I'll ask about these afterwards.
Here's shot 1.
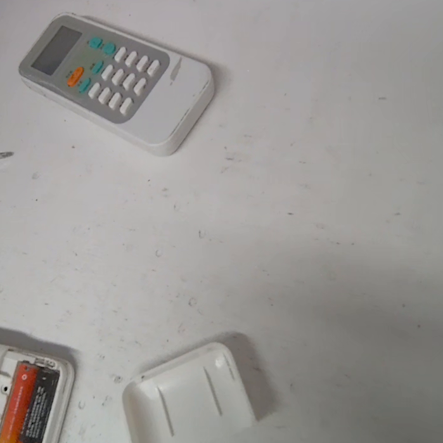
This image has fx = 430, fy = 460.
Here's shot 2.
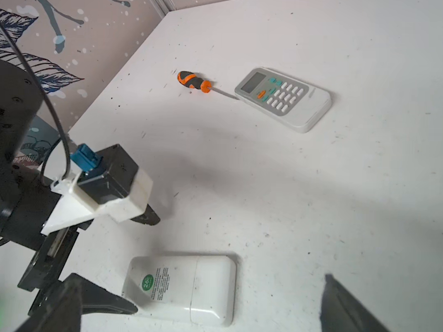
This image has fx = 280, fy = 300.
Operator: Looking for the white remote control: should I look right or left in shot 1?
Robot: left
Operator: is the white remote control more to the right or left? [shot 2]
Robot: right
